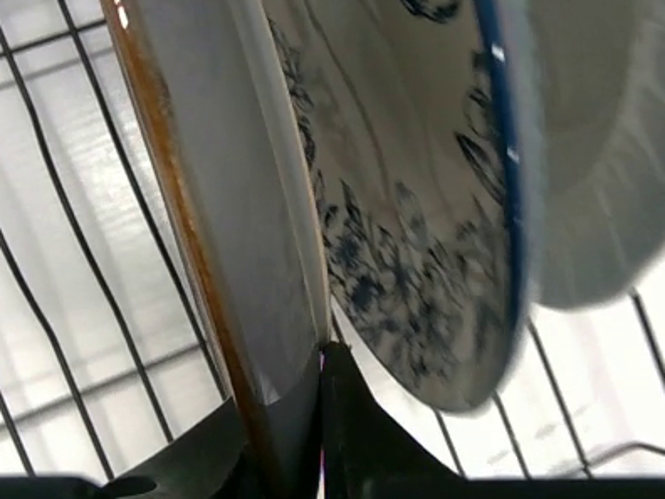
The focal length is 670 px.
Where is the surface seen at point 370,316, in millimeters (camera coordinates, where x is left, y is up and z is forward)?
(-12, -22, 211)

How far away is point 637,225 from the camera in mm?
151

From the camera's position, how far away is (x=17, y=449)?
10.45 inches

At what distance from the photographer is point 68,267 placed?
27.7cm

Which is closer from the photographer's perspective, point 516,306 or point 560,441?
point 516,306

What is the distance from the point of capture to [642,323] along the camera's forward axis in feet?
1.068

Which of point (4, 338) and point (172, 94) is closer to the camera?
point (172, 94)

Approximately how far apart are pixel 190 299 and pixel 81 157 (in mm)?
76

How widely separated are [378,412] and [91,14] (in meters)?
0.250

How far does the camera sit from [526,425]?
309 millimetres

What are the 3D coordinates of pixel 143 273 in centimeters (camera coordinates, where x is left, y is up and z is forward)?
(8.0, -1.0, 28.2)

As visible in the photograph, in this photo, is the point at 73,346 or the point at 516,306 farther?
the point at 73,346

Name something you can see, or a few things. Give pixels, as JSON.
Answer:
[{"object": "blue floral-patterned plate", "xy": [413, 202]}, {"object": "upright grey-brown plate", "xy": [212, 118]}, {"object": "white plate", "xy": [615, 84]}]

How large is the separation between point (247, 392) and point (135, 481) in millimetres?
19

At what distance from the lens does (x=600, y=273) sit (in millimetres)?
167

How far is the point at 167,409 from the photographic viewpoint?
27.9cm

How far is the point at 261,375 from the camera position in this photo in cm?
9.0

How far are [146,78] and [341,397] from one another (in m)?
0.058
